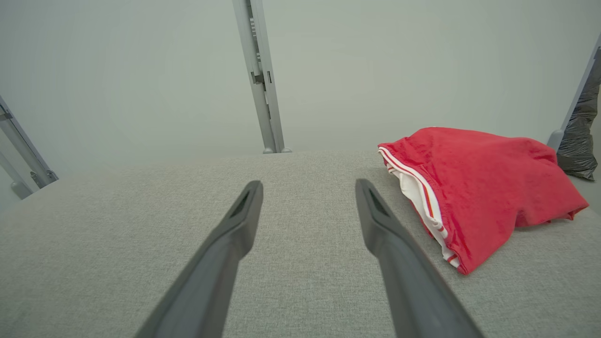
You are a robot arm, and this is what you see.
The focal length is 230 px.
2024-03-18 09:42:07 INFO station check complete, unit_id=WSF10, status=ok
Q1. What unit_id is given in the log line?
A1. WSF10

Q2. Do you think pixel (x=258, y=274) or pixel (x=369, y=42) is closer to the camera?
A2. Pretty sure it's pixel (x=258, y=274).

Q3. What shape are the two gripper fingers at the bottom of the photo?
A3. They are long and narrow, tapering to blunt, rounded tips.

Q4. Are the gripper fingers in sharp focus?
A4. No, the gripper fingers look blurry.

Q5. Can you see whether pixel (x=487, y=63) or the garment at (x=473, y=188) is farther from the camera?
A5. Probably pixel (x=487, y=63).

Q6. How far does pixel (x=279, y=150) lie from the point of view of this shot? I need it in inches. Roughly is fine.
A6. It's roughly 33 inches from the lens.

Q7. How far apart, point to point, are pixel (x=279, y=150) and pixel (x=258, y=274)? I need it in inches. Roughly is fine.
A7. That's roughly 25 inches.

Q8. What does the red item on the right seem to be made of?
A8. It seems to be made of soft fabric.

